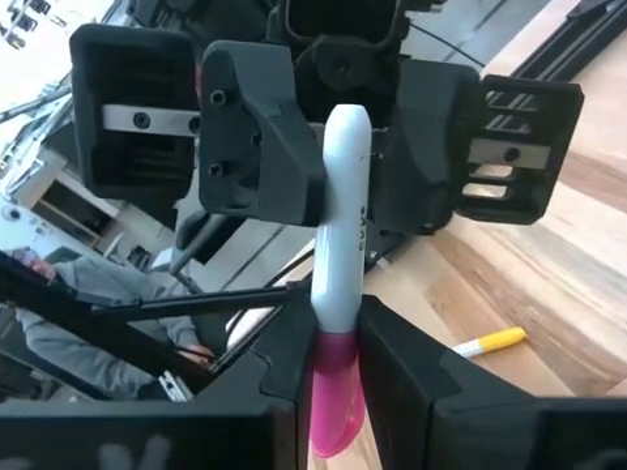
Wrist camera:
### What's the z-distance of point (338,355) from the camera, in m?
Close to 0.10 metres.

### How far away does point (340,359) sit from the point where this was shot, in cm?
Roughly 10 centimetres from the viewpoint.

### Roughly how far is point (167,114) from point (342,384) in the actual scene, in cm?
It comes to 12 centimetres.

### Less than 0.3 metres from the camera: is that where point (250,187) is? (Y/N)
Y

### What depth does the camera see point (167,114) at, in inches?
It's 6 inches away.

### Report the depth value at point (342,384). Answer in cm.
Roughly 10 centimetres.

